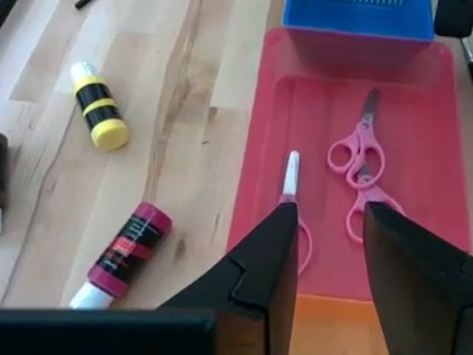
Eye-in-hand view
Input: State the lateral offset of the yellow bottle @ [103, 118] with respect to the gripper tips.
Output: Probably 0.195 meters to the left.
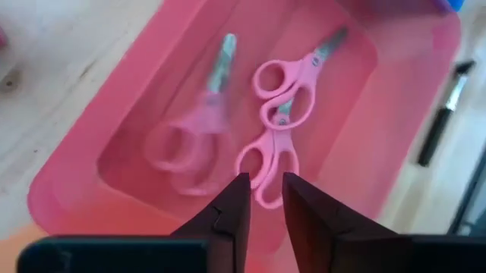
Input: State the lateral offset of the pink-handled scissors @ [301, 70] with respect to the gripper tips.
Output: Probably 0.036 meters to the right.
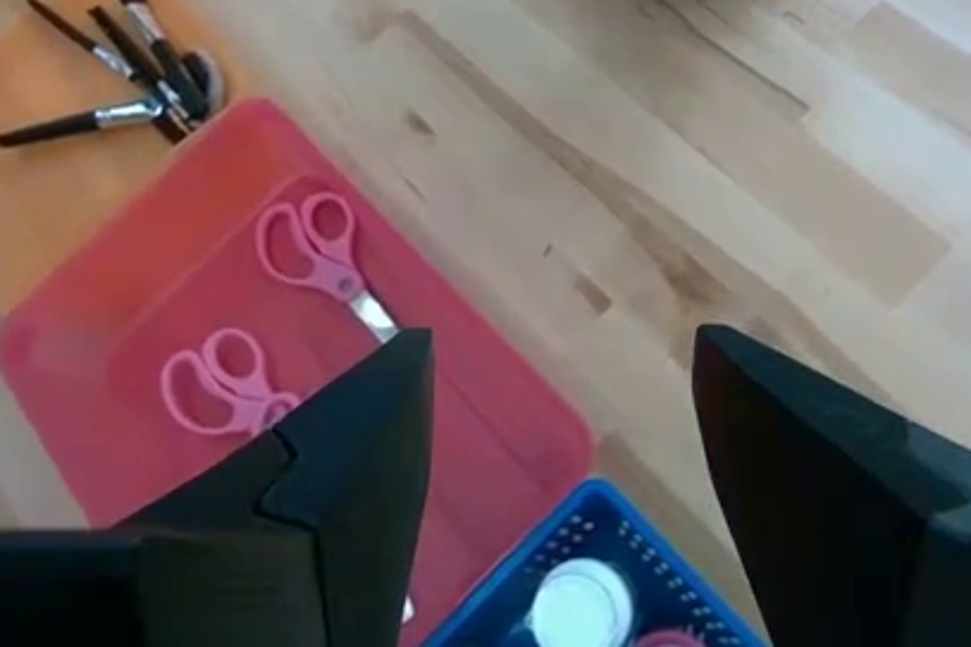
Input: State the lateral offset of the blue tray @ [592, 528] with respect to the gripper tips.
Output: Probably 0.022 meters to the right.
